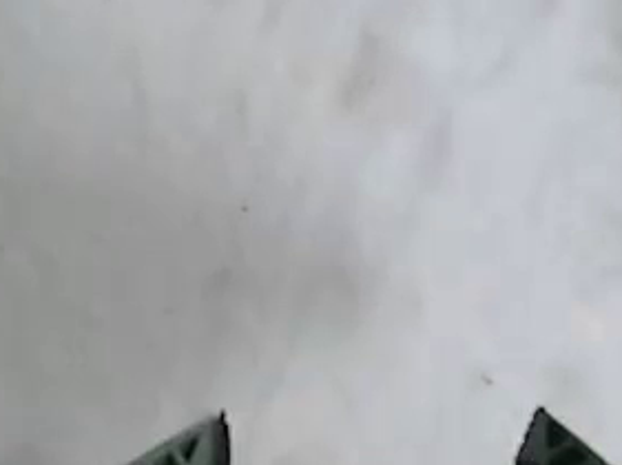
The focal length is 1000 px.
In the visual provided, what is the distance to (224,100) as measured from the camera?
0.471ft

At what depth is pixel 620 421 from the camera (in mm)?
144

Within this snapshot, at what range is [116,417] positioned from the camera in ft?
0.482

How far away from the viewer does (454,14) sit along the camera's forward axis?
141 millimetres

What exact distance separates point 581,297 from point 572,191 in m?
0.015

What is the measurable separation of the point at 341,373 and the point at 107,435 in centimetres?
3.6

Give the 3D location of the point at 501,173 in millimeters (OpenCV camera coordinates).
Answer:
(27, -8, 142)

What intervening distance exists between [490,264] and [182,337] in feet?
0.149

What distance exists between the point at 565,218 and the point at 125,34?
6.7cm

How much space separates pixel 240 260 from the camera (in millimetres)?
145

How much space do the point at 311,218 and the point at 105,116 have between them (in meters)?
0.033

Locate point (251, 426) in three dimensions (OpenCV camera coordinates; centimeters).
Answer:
(-0.9, 2.8, 14.6)

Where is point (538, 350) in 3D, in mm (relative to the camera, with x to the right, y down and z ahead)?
(32, 17, 144)

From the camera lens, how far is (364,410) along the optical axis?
14.5 centimetres

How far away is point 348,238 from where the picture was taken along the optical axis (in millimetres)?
144

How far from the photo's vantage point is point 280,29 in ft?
0.468

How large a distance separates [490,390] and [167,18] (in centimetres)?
7.0

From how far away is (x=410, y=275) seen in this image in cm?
14.4
